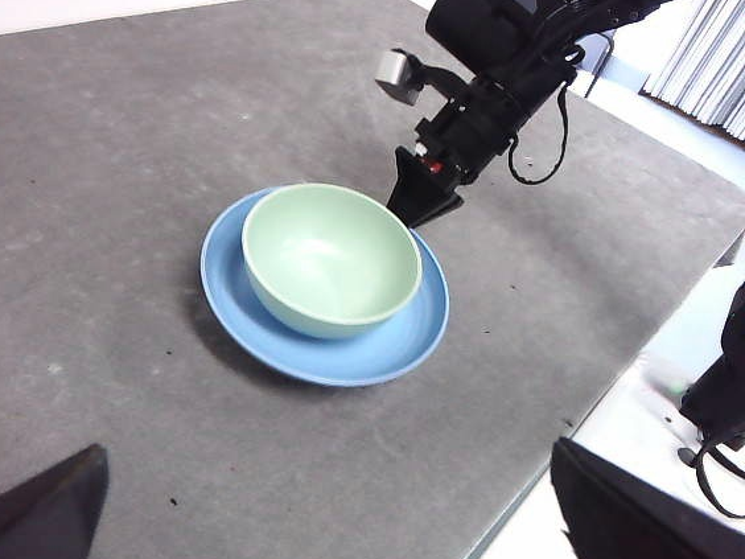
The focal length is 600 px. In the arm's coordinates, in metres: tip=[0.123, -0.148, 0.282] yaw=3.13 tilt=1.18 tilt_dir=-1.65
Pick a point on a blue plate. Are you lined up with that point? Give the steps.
Blue plate: pixel (363, 358)
Spot straight below the gripper: below the image
Gap right in the image ≈ 0.067 m
Gap up in the image ≈ 0.258 m
Image right, in the arm's axes = (cos(yaw), sin(yaw)) = (cos(3.13), sin(3.13)) = (-1.000, 0.012)
Image up, in the arm's axes = (-sin(yaw), cos(yaw)) = (-0.012, -1.000)
Move = gap right × image right + gap up × image up = 0.067 × (-1.000, 0.012) + 0.258 × (-0.012, -1.000) = (-0.070, -0.257) m
Goal = tip + move = (0.123, -0.148) + (-0.070, -0.257) = (0.053, -0.405) m
Length of the move = √((-0.070)² + (-0.257)²) = 0.266 m
Lined up (within 0.02 m)? 0.266 ≥ 0.02, so no
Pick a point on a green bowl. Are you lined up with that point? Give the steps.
Green bowl: pixel (329, 259)
Spot straight below the gripper: below the image
Gap right in the image ≈ 0.035 m
Gap up in the image ≈ 0.351 m
Image right, in the arm's axes = (cos(yaw), sin(yaw)) = (cos(3.13), sin(3.13)) = (-1.000, 0.012)
Image up, in the arm's axes = (-sin(yaw), cos(yaw)) = (-0.012, -1.000)
Move = gap right × image right + gap up × image up = 0.035 × (-1.000, 0.012) + 0.351 × (-0.012, -1.000) = (-0.039, -0.351) m
Goal = tip + move = (0.123, -0.148) + (-0.039, -0.351) = (0.084, -0.499) m
Length of the move = √((-0.039)² + (-0.351)²) = 0.353 m
Lined up (within 0.02 m)? 0.353 ≥ 0.02, so no
